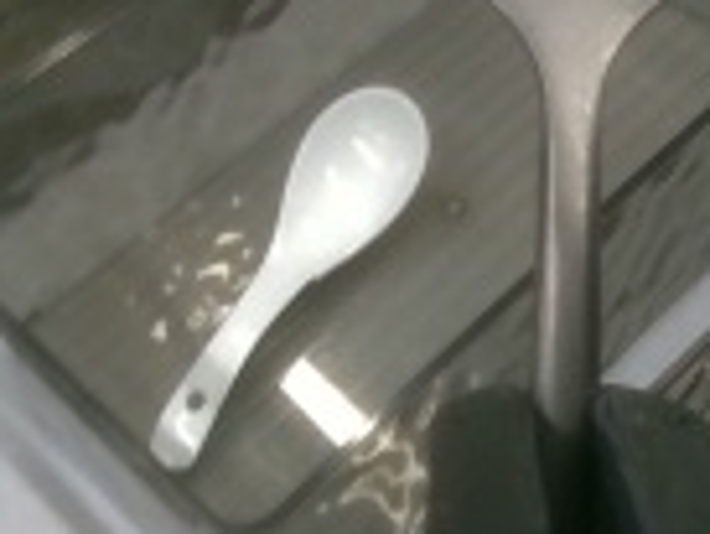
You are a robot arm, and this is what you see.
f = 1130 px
**Question:** Please report the distance between the lens and the point at [95, 142]. Roughly is fine.
**Answer:** 349 millimeters

**Question:** Distance of the point at [676, 349] from the lens? Roughly is fine.
**Answer:** 321 millimeters

**Question:** What depth would a depth sensor at the camera report for the point at [500, 127]? Roughly is fine.
**Answer:** 382 millimeters

